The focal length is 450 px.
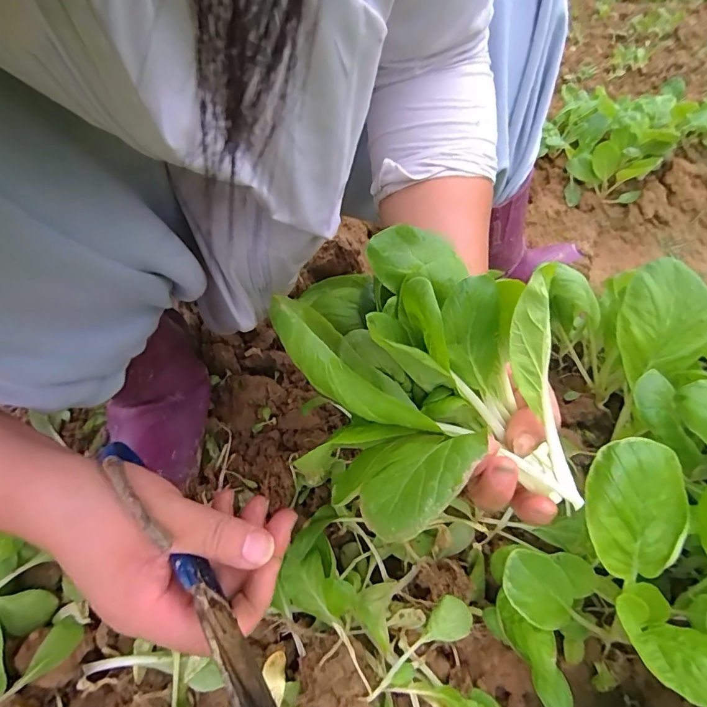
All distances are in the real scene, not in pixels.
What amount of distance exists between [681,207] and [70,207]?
843 millimetres

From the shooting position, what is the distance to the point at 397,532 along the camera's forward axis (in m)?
0.161

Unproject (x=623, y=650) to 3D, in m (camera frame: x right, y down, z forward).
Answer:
(0.183, 0.202, 0.307)

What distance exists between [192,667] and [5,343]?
240 millimetres

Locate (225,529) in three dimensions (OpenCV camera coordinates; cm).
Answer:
(-5.6, 7.6, 19.6)

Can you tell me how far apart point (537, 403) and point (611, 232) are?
0.632 m

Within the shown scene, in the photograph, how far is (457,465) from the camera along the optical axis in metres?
0.168

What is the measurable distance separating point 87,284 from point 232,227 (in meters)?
0.098

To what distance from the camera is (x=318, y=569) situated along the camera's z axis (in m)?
0.310

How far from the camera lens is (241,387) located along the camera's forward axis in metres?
0.480

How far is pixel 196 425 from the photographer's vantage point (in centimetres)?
43.0

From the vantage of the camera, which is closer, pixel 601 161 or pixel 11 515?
pixel 11 515

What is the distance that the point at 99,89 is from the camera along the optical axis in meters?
0.136

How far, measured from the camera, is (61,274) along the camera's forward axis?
0.592 feet

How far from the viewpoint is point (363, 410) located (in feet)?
0.645

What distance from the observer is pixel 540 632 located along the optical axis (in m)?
0.256

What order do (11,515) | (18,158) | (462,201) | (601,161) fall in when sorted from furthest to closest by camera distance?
1. (601,161)
2. (462,201)
3. (11,515)
4. (18,158)

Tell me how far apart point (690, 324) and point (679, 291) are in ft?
0.083

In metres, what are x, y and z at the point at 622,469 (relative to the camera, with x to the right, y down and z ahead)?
(0.140, 0.061, 0.235)

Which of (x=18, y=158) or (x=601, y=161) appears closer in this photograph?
(x=18, y=158)

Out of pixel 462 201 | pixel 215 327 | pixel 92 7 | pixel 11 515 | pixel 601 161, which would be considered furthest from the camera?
pixel 601 161

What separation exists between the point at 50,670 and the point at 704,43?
1.609 meters
